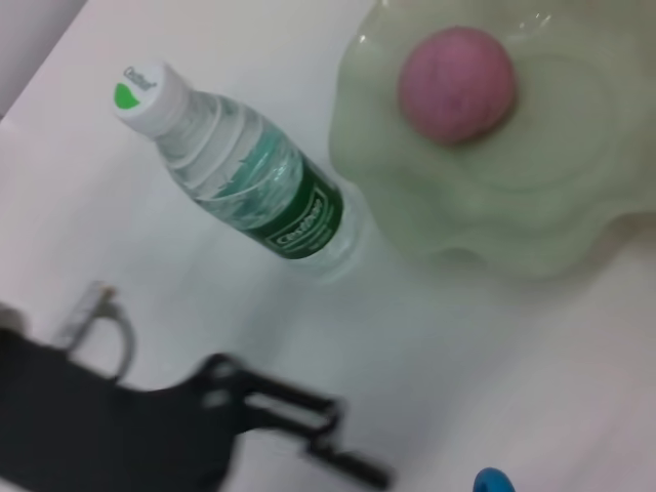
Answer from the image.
### When the peach is dragged toward the photo's centre, which side of it trails, left or right?
right

### In a horizontally flipped copy of this photo, which side would the peach be on compared with the bottle at x=247, y=174, right or left?
left

### If objects were handed over in order from the top of the image to the bottom, which of the bottle at x=247, y=174 or the peach would be handed over first?
the peach

